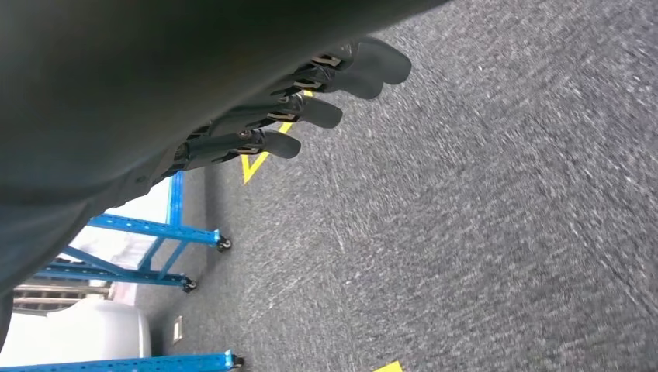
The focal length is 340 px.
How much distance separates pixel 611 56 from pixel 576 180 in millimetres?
166

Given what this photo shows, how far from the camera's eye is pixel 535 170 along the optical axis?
1.452 feet

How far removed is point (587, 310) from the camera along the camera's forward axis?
1.191 feet

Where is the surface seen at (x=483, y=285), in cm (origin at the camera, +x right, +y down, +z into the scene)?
(20.6, 13.7, 44.6)

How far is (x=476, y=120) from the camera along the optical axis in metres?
0.524

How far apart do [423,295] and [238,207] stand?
0.627 meters

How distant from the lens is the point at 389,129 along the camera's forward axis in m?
0.647

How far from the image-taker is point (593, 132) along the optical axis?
40.7 centimetres

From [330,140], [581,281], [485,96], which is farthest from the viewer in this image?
[330,140]

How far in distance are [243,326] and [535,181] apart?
2.240 feet

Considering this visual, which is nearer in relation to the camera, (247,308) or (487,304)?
(487,304)

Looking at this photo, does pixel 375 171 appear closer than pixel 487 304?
No

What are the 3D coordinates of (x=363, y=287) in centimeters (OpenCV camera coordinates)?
(5.9, 18.0, 58.2)

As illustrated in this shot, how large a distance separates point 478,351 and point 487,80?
0.398 m

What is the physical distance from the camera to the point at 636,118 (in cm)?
38.2

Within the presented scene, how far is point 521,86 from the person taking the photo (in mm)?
488

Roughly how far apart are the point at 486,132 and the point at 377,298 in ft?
1.039

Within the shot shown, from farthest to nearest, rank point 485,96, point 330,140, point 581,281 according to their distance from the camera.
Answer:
point 330,140
point 485,96
point 581,281

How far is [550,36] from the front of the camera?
47.9 centimetres

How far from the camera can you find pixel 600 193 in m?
0.386

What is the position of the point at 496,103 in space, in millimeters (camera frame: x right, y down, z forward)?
(255, -122, 508)

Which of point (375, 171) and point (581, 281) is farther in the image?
point (375, 171)

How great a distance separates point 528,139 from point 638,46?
0.155 meters
